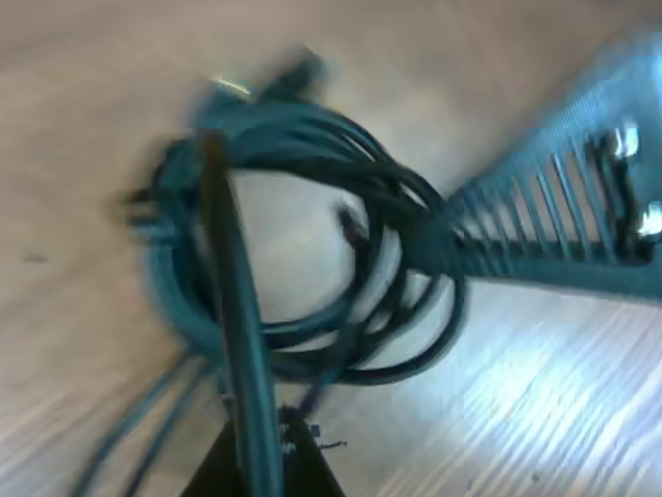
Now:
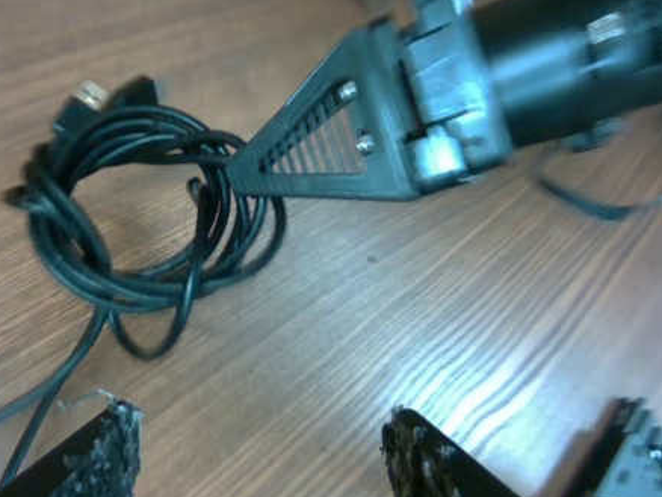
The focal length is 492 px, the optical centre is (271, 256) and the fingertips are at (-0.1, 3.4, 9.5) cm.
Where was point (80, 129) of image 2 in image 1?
[232, 130]
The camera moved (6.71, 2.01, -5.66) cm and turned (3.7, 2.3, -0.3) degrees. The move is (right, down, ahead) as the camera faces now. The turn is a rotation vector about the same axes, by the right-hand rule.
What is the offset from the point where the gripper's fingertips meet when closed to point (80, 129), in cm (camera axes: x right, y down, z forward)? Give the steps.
Same point in image 1: (232, 130)
Lens distortion: small
With the camera's turn undone = (232, 130) rotated by (-3.7, -2.3, 0.3) degrees = (213, 163)
Shift in x = 213 - 80 = 133 px
Pixels from centre = 213 - 271 = -58 px
Depth = (focal length × move right - pixels from centre × move ahead) / shift = (492 × 6.71 - (-58) × (-5.66)) / 133 = (3301.32 - 328.28) / 133 = 2973.04 / 133 = 22.4 cm
Right of the camera = (x - centre x) × depth / focal length = (80 - 271) × 22.4 / 492 = -8.7 cm
Down from the camera = (y - centre y) × depth / focal length = (129 - 256) × 22.4 / 492 = -5.8 cm
From the fingertips = (right, down, depth) - fingertips = (-8.7, -5.8, 22.4) - (-0.1, 3.4, 9.5) = (-8.6, -9.2, 12.9) cm
If I closed now, would that point be between the fingertips? no
